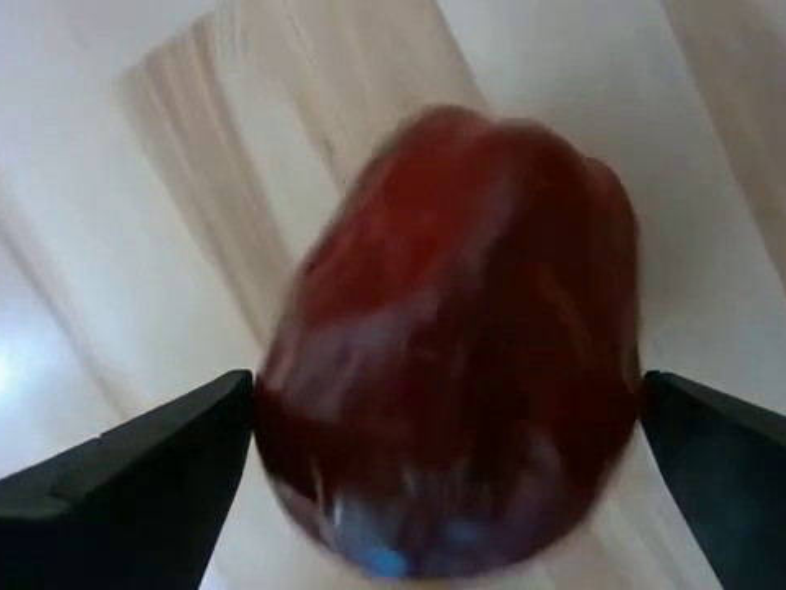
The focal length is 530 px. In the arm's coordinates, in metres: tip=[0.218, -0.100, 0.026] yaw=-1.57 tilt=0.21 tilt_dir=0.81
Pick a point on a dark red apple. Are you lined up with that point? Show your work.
Dark red apple: pixel (446, 328)
Where the gripper would land: (451, 393)
Gap right in the image ≈ 0.001 m
Gap up in the image ≈ 0.020 m
Image right, in the arm's axes = (cos(yaw), sin(yaw)) = (cos(-1.57), sin(-1.57)) = (0.001, -1.000)
Image up, in the arm's axes = (-sin(yaw), cos(yaw)) = (1.000, 0.001)
Move = gap right · image right + gap up · image up = 0.001 · (0.001, -1.000) + 0.020 · (1.000, 0.001) = (0.020, -0.001) m
Target = tip + move = (0.218, -0.100) + (0.020, -0.001) = (0.238, -0.101) m
Distance to move = √(0.020² + (-0.001)²) = 0.02002 m
Lined up (within 0.02 m)? 0.02002 ≥ 0.02, so no
